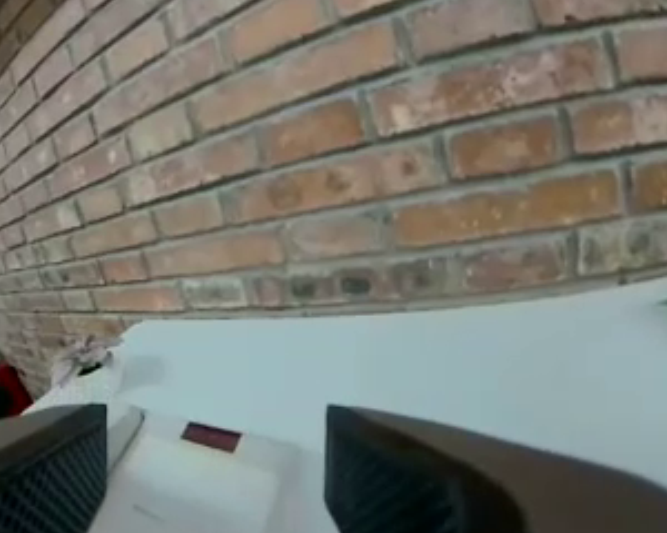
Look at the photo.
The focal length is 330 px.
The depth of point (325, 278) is 15.3 inches.
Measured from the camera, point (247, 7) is 11.1 inches away.
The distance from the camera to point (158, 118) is 13.7 inches.
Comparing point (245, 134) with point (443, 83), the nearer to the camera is point (443, 83).
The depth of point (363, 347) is 13.7 inches.
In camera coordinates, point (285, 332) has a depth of 15.7 inches.
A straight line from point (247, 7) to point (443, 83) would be 8.1 inches long.
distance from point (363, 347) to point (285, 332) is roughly 3.9 inches
